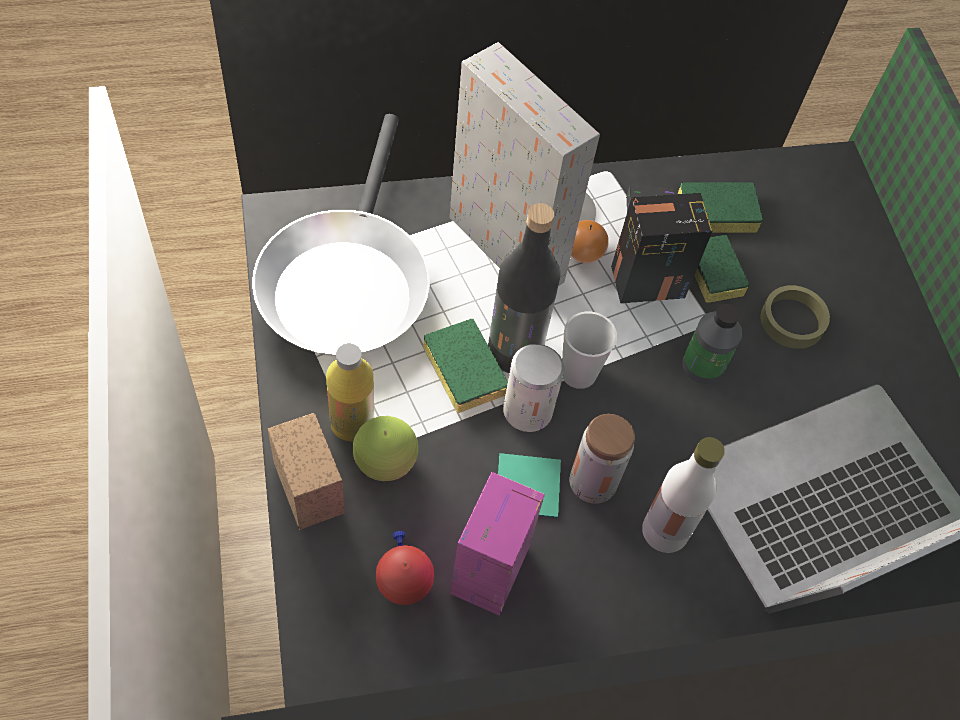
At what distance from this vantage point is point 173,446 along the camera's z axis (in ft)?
5.613

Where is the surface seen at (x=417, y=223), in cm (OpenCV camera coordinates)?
(-9.2, -20.0, 164.2)

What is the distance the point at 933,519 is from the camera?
4.726 ft

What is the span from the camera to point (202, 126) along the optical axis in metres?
2.826

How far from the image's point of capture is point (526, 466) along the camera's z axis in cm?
144.6

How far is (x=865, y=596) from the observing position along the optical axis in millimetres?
1393

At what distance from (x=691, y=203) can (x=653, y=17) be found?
1.380 feet

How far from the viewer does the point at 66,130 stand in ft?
9.144

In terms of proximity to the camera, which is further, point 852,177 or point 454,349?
point 852,177

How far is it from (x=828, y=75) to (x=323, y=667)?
2.405 metres

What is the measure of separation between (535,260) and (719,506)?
0.400 meters

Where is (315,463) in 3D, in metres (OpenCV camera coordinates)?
(-0.194, 0.122, 1.324)

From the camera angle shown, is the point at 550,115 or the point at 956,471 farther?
the point at 956,471

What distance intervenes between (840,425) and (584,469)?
38.5 cm

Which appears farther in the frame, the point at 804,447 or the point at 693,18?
the point at 693,18

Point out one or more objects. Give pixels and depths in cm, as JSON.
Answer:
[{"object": "bottle", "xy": [349, 392], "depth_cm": 134.6}, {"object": "can", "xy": [533, 387], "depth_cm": 137.4}]

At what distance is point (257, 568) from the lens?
7.360 ft

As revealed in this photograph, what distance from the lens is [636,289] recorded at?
1.567m
